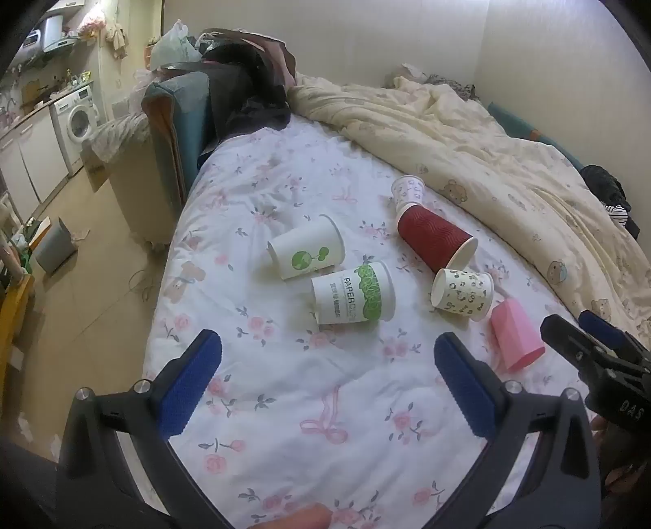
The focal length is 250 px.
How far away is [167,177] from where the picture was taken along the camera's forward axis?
40.9 cm

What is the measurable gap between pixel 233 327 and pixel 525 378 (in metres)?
0.411

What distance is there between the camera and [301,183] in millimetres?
475

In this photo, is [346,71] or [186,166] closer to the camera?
[186,166]

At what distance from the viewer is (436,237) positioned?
1.142 feet

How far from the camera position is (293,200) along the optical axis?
1.443 feet

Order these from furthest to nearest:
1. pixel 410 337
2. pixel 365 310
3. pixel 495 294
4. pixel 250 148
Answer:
pixel 250 148, pixel 495 294, pixel 410 337, pixel 365 310

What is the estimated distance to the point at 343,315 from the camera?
25.9 centimetres

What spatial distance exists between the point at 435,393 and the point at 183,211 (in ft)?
1.549

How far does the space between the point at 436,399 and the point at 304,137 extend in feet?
2.222

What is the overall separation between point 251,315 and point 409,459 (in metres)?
0.241

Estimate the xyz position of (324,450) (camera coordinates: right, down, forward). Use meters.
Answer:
(-0.002, 0.180, 0.189)

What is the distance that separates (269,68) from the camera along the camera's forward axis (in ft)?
2.707

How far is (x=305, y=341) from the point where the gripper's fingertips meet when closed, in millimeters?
152

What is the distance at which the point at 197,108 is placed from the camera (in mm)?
383

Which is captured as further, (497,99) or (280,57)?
(497,99)

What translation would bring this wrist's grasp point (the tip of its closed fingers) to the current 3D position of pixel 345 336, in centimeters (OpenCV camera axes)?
(2.1, 5.2, 15.1)

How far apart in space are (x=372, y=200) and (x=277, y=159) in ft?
0.755

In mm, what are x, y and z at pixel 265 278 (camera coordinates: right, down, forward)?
(-81, 23, 319)

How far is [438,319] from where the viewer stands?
31.2cm

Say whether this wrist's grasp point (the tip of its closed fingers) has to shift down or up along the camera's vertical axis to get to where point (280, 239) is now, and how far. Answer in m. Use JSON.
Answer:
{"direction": "up", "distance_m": 0.061}

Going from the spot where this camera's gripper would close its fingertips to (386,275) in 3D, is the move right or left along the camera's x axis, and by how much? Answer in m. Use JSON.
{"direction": "right", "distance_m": 0.064}

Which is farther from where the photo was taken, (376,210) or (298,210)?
(376,210)

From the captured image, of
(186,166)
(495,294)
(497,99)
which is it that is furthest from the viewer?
(497,99)

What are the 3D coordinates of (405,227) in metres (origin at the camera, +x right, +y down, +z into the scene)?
(0.128, -0.056, 0.394)

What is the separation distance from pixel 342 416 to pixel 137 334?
0.827 meters

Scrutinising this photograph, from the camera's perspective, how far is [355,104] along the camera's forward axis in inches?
26.78
